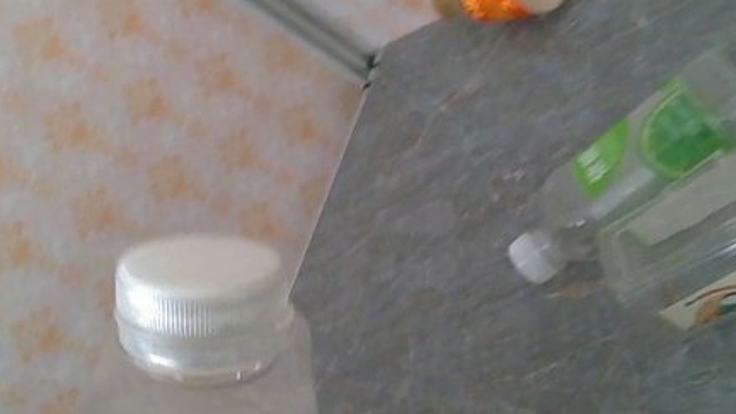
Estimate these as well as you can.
(1) In photo terms, if a rope tied to the white cap located at (537, 258) is pulled leftwards, does the white cap located at (537, 258) move toward the centre or away from the centre?
Solution: toward the centre
(2) Say someone nudges the white cap located at (537, 258) straight away from the middle of the picture. Would it slide right or left?
Solution: right
